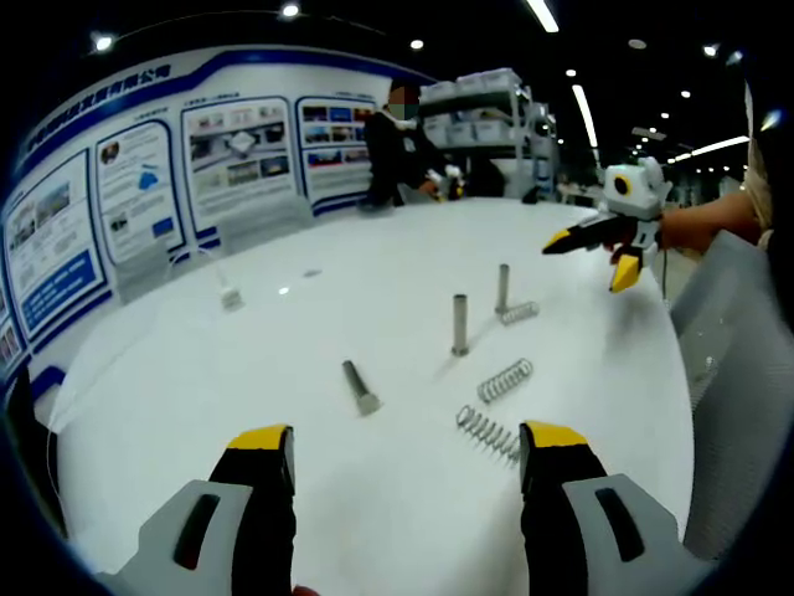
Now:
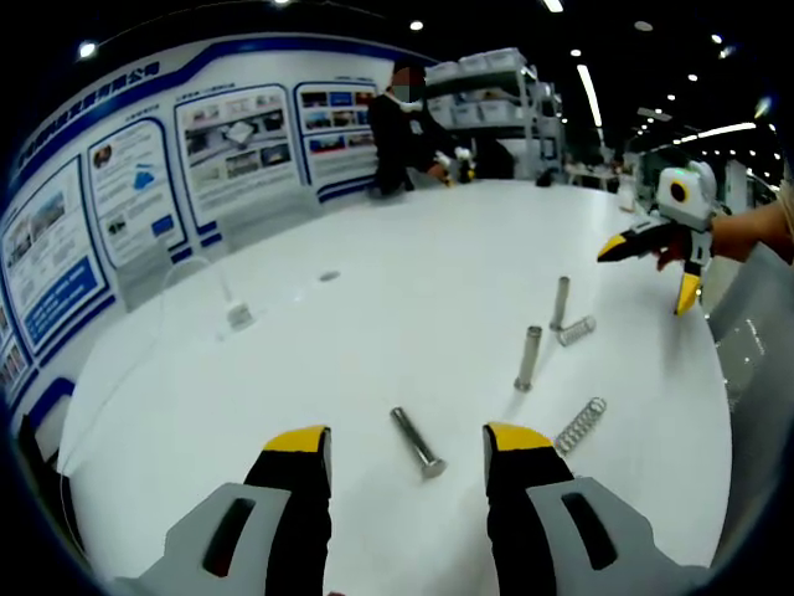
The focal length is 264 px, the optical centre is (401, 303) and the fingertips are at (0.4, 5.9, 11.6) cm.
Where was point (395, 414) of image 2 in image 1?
[345, 365]
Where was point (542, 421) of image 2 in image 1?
[473, 380]
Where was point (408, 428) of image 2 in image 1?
[354, 374]
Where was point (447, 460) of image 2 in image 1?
[382, 400]
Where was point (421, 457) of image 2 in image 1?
[357, 389]
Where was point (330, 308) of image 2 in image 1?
[309, 300]
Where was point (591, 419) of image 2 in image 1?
[517, 377]
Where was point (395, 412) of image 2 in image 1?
[345, 364]
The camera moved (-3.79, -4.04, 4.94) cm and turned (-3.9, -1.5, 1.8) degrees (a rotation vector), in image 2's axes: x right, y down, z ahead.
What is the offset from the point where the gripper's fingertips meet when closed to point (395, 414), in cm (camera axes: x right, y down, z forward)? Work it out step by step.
Match in image 1: (345, 365)
Lens distortion: too large to triangulate
Depth ≈ 18.0 cm
Right of the camera ≈ -0.4 cm
Down from the camera ≈ 8.1 cm
From the fingertips = (right, down, depth) − fingertips = (-0.4, 8.1, 18.0) − (0.4, 5.9, 11.6) = (-0.8, 2.2, 6.4) cm
Would closing now pinch that exact spot? no
